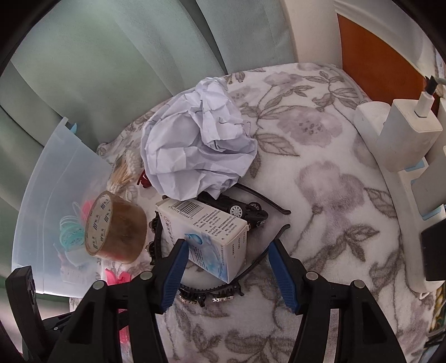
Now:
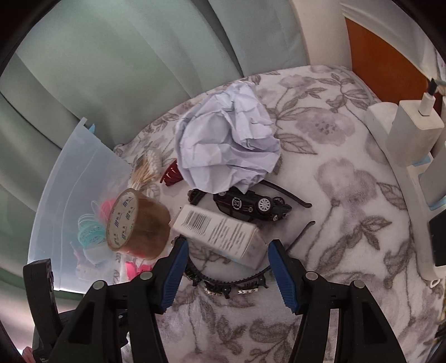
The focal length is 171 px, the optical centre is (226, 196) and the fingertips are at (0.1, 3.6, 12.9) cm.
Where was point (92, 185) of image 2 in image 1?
[73, 186]
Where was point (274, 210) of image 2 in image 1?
[247, 218]
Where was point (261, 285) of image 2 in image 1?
[236, 293]
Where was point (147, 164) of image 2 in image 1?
[126, 164]
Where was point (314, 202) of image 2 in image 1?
[293, 208]
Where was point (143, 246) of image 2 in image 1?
[121, 250]
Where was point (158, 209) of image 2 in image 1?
[135, 212]
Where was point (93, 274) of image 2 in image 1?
[77, 276]
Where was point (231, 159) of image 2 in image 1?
[199, 162]
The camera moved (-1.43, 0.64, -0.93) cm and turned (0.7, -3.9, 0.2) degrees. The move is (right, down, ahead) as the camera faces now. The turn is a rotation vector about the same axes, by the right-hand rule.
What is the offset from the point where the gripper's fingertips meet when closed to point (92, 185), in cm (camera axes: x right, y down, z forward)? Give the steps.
In image 1: (73, 186)
Lens distortion: too large to triangulate
Estimated depth ≈ 22.2 cm
Right of the camera ≈ -22.5 cm
Down from the camera ≈ -1.8 cm
Offset = (right, down, depth) - fingertips = (-22.5, -1.8, 22.2) - (0.1, 3.6, 12.9) = (-22.6, -5.4, 9.3) cm
Is that point where the fingertips would close? no
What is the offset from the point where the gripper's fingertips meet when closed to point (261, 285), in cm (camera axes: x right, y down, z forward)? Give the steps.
In image 1: (236, 293)
Lens distortion: too large to triangulate
Estimated depth ≈ 12.7 cm
Right of the camera ≈ 2.9 cm
Down from the camera ≈ 7.4 cm
Offset = (right, down, depth) - fingertips = (2.9, 7.4, 12.7) - (0.1, 3.6, 12.9) = (2.8, 3.8, -0.2) cm
Is that point where the fingertips would close? no
